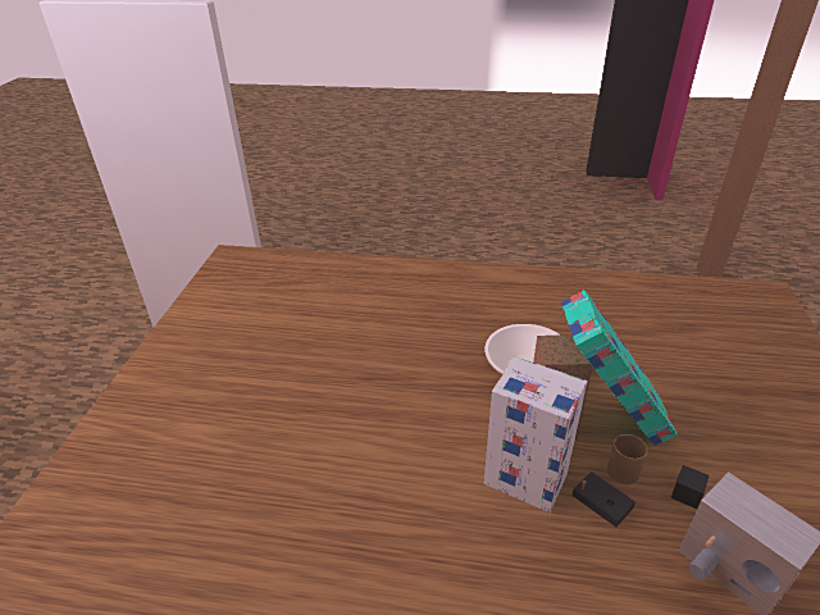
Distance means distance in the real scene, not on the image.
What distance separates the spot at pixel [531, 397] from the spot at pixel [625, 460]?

17.5 cm

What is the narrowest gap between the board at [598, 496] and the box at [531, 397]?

1.5 cm

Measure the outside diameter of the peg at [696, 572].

1.8 cm

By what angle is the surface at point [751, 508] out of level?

0°

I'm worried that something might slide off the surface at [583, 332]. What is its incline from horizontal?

36°

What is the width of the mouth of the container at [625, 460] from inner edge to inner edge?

3.7 cm

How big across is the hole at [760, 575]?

3.5 cm

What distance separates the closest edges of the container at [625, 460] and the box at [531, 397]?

5.1 cm

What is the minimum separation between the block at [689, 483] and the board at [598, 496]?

5.1 cm

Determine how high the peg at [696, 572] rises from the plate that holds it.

2.8 cm

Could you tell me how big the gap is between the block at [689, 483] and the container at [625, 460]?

4.1 cm

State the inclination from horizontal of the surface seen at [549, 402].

1°

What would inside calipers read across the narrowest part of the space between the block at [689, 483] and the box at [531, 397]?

12.3 cm

